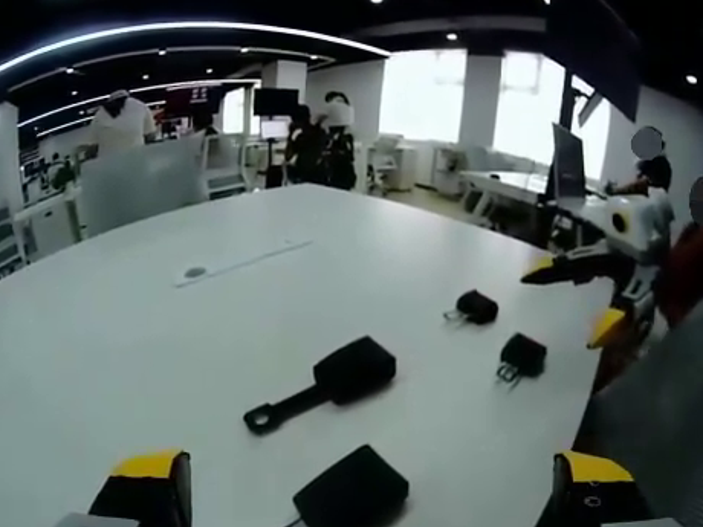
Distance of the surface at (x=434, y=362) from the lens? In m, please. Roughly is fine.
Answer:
0.35 m.
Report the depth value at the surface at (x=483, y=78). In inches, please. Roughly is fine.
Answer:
159 in.
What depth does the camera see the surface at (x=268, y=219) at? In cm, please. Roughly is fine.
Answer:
83 cm.
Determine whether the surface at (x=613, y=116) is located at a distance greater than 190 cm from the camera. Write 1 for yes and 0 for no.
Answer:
1
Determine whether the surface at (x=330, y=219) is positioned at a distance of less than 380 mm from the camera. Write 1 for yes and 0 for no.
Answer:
0
